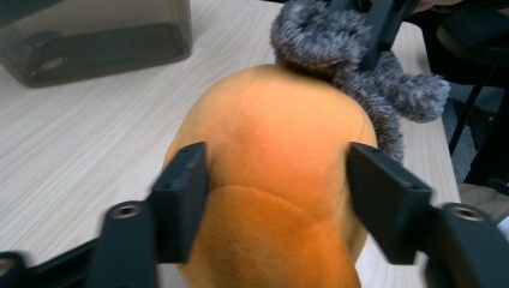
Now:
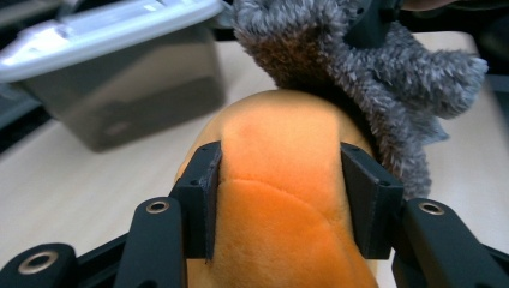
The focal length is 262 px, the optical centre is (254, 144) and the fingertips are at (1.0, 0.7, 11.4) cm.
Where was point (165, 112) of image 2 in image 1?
[118, 53]
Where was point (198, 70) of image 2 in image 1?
[161, 14]
